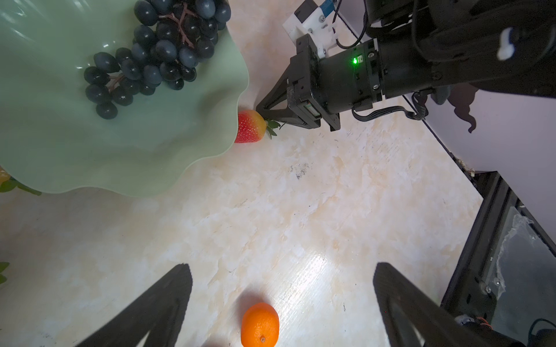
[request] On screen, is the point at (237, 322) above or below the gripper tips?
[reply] Below.
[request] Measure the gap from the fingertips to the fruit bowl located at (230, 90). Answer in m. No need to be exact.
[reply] 0.19 meters.
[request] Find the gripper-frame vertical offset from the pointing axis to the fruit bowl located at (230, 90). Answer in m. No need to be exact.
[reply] 0.06 meters up.
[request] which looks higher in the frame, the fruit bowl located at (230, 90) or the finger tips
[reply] The fruit bowl located at (230, 90).
